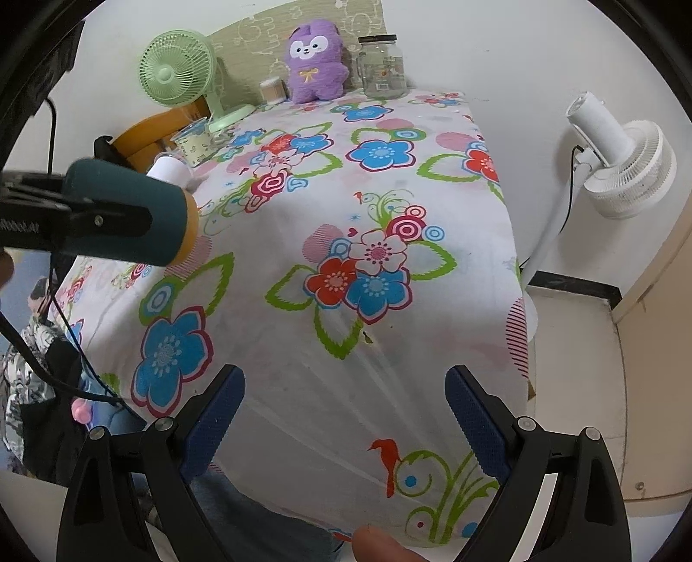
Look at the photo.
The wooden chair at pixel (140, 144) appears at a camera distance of 70.0 cm.
